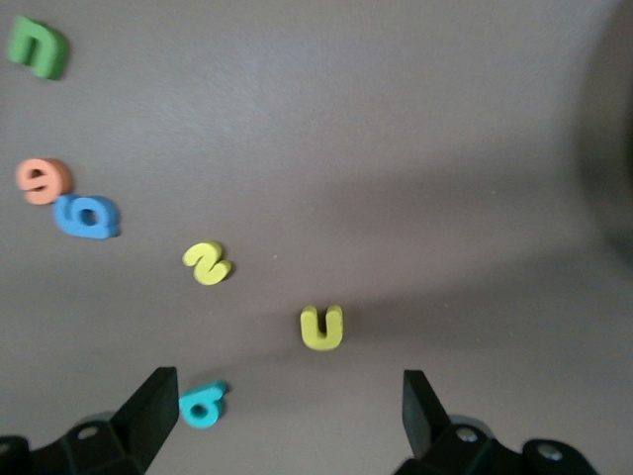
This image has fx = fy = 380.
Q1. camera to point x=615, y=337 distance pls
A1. 8.1 inches from the camera.

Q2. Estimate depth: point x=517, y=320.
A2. I'd estimate 8.3 inches.

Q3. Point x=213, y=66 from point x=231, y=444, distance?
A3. Close to 9.1 inches.

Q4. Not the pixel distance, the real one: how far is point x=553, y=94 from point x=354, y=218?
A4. About 4.4 inches apart.

